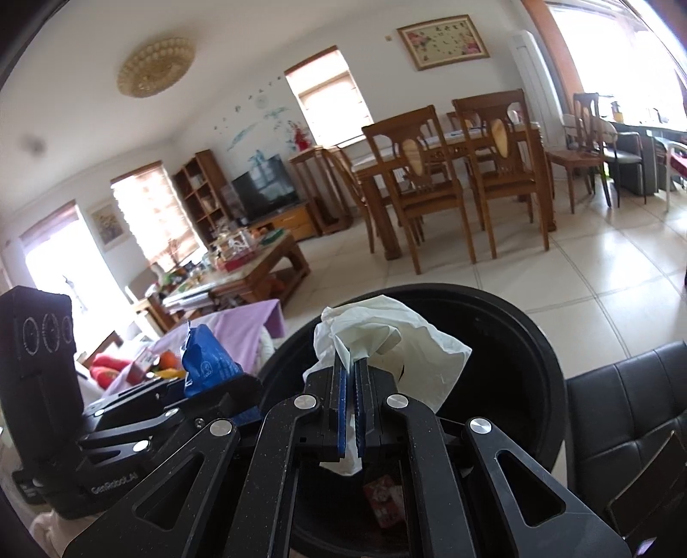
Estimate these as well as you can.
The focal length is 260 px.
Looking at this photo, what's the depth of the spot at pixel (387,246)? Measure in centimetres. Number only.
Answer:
222
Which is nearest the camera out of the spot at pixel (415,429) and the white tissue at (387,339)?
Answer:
spot at pixel (415,429)
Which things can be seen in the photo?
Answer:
In view are a gripper, a crumpled white sheet, a round black bin, a wooden dining table with chairs, a cluttered coffee table, a television, a shelf, windows, a framed picture and a ceiling light.
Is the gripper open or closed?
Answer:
The gripper is almost fully closed.
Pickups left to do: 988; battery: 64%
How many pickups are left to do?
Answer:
There are 988 pickups left to do.
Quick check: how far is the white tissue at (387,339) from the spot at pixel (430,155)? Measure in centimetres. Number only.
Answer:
165
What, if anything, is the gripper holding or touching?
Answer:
It is holding a crumpled white sheet that looks like tissue or paper.
